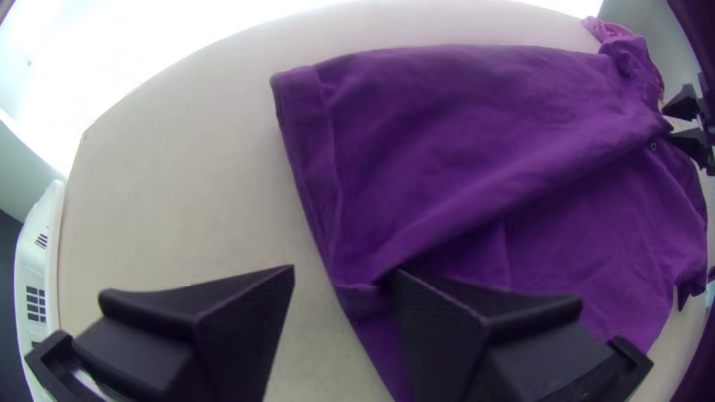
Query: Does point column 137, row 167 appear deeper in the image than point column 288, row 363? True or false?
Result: true
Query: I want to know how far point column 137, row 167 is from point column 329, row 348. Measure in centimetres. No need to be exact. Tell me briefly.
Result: Estimated: 21 cm.
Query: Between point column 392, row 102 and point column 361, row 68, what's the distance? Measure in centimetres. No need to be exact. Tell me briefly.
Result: Straight line: 3 cm.
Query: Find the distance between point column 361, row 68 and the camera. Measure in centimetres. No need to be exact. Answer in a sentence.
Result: I'd estimate 13 cm.
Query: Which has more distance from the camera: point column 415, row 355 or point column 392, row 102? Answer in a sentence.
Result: That's point column 392, row 102.
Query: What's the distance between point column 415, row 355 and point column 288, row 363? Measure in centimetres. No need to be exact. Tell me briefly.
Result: About 7 cm, straight-line.
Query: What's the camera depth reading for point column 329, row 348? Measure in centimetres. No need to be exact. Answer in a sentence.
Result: I'd say 11 cm.
